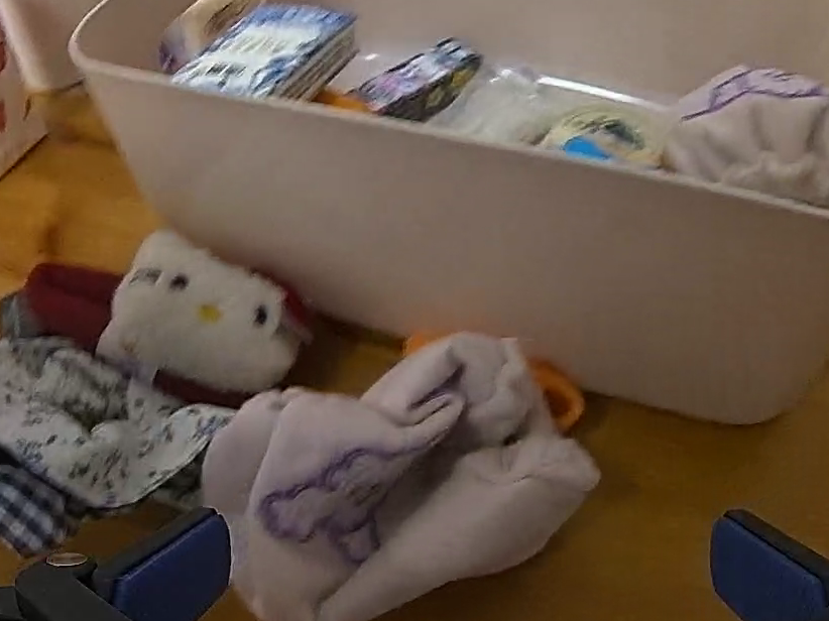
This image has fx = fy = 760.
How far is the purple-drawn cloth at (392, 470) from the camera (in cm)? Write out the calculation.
Physical size ≈ 5.2 cm
Edges: (363, 394), (437, 585)
Size in pixels = √((437 - 363)² + (585 - 394)²) = 205 px
Depth = focal length · physical size / size in pixels = 760 · 5.2 / 205 = 19.3 cm
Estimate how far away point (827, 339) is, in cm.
20.6
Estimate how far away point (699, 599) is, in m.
0.218
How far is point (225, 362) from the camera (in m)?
0.227
